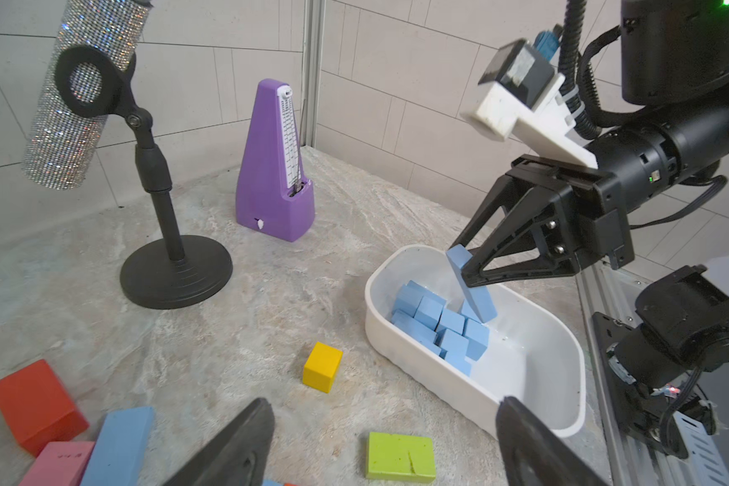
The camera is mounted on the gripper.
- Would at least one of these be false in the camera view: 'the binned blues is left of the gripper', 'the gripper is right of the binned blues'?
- Yes.
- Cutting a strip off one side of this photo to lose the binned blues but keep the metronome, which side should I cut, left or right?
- Right.
